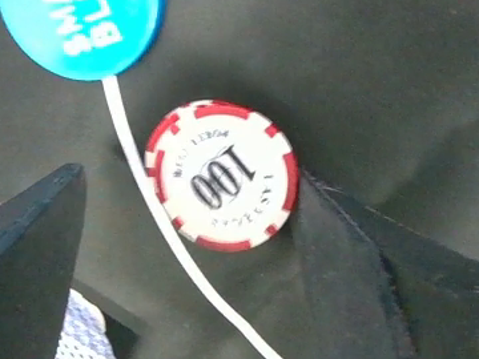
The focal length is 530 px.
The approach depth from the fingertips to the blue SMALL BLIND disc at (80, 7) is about 0.034 metres.
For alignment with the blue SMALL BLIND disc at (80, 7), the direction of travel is left.
